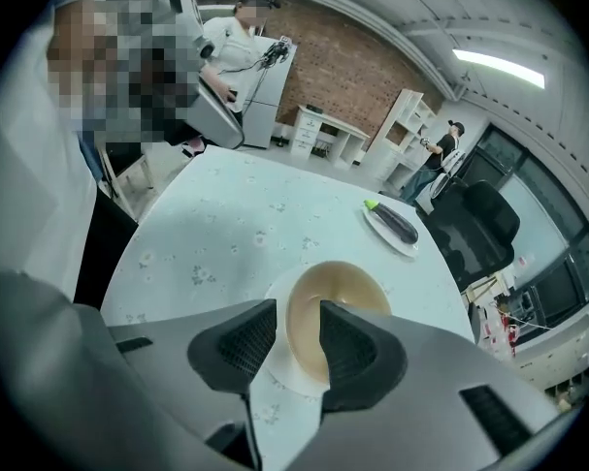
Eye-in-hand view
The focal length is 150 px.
Q1. Point to a bowl.
A1. (x=352, y=285)

Q2. Depth estimate for the spot at (x=355, y=248), please.
A2. ~25.4cm.

Q3. Camera-to-spot at (x=428, y=228) range?
A3. ~65.5cm.

